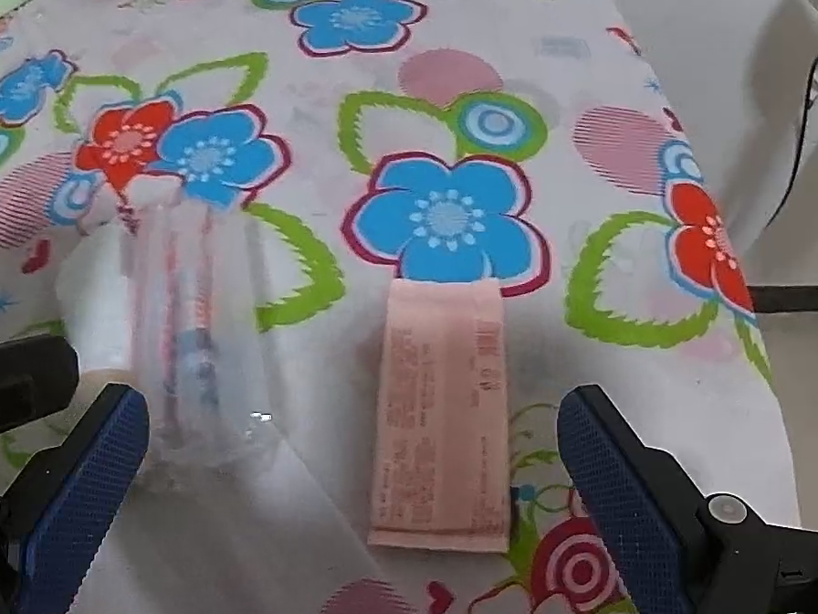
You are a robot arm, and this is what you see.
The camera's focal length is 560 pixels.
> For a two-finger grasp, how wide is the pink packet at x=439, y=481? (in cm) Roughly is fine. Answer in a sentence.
The pink packet at x=439, y=481 is approximately 4 cm in width.
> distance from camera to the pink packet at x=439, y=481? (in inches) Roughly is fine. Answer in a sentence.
Seen from the camera, the pink packet at x=439, y=481 lies at a depth of 6 in.
